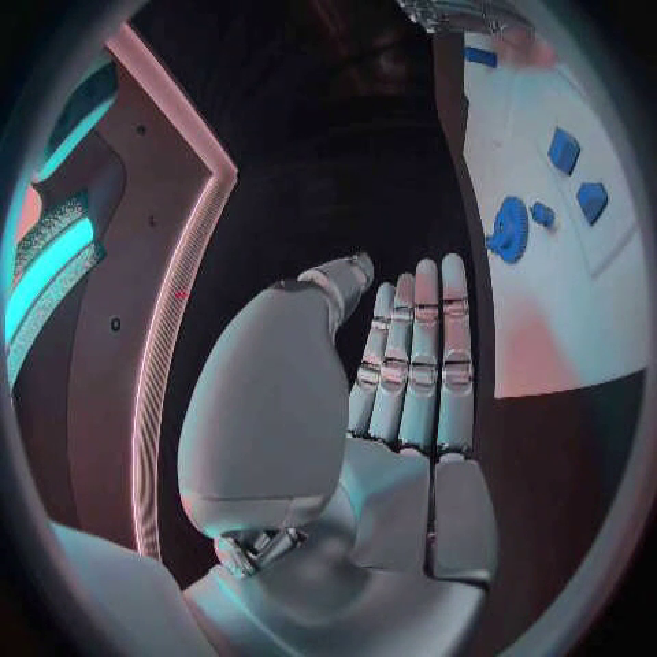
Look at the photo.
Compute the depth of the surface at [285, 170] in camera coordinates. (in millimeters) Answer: 1105 millimeters
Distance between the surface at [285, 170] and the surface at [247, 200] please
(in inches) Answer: 13.3 inches
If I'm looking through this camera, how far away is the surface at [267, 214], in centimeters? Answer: 103.9 centimeters
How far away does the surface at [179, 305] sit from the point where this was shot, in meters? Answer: 1.080 meters
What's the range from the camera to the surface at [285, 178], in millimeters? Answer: 1075 millimeters
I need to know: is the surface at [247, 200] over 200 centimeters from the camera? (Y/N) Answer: N
